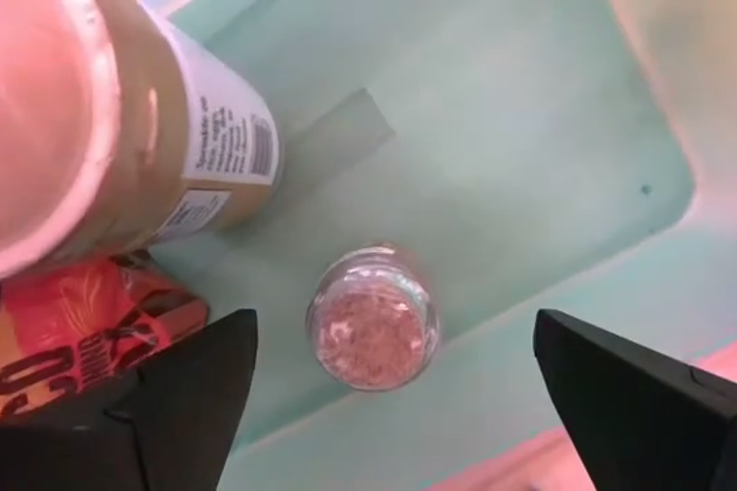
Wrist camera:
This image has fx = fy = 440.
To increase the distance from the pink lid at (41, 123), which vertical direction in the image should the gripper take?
down

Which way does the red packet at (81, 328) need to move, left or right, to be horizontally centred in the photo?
right

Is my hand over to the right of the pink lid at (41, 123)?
Yes

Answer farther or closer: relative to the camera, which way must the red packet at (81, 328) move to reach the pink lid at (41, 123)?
closer

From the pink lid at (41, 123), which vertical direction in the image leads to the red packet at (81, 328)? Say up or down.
down

